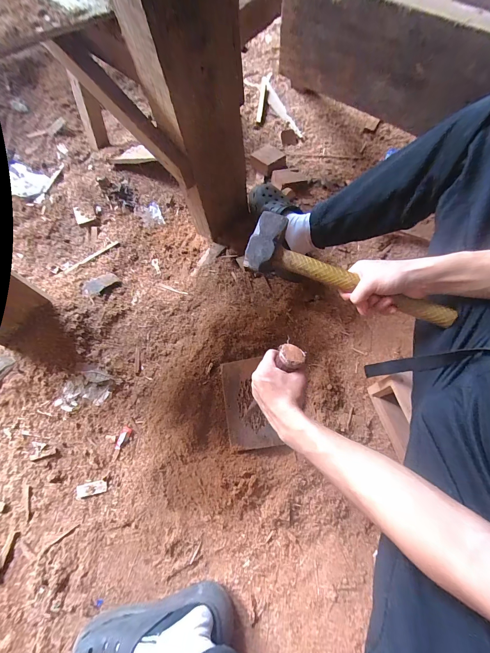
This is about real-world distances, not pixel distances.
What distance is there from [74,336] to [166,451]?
13.97 inches

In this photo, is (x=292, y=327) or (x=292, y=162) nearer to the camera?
(x=292, y=327)

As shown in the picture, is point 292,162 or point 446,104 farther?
point 292,162

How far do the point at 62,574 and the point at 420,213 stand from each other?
93.5cm

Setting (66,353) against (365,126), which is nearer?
(66,353)

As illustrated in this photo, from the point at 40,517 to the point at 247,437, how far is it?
1.519 feet

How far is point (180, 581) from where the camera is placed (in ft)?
1.71

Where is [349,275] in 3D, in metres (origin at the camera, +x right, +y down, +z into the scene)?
(0.150, -0.073, 0.400)

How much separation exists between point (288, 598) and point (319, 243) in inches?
26.61

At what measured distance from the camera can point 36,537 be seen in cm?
56.7

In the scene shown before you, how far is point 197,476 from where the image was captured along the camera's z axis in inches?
21.98

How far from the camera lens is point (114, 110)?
1.771 ft

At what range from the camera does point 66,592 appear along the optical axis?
1.724ft

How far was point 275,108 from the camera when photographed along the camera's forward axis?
1050 mm

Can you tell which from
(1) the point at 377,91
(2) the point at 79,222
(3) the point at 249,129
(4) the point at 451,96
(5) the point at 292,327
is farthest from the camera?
(3) the point at 249,129

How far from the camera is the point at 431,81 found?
17.01 inches

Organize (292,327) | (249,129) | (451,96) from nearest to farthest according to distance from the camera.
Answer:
(451,96)
(292,327)
(249,129)

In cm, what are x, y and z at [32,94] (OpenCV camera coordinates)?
(-88.8, -97.0, 116.8)

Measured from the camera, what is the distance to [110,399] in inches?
25.01

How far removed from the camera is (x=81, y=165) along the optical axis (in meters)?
0.96

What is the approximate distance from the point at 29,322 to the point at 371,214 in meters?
0.77

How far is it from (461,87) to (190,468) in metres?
0.78

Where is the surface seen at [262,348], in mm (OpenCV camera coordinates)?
(39, 50, 648)
